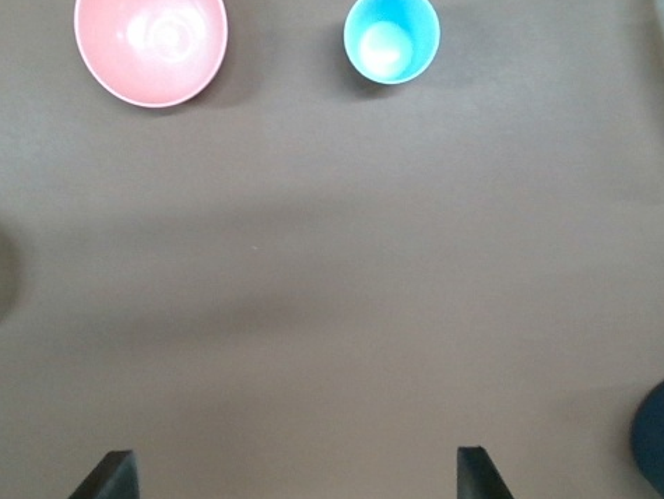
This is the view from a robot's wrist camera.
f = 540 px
How far away from the viewer does pixel <99, 204> sit? No need to be exact.
Answer:
56 centimetres.
How much distance lies between pixel <481, 291> and the table seen at <292, 466>, point to point? No need to be exact.
Answer:
29 centimetres.
Tell me the distance between the camera and pixel <585, 459>. No need to be exact.
Answer:
60 centimetres.
Does the table seen at <292, 466> lie beyond 100 centimetres of the camera?
Answer:
No.
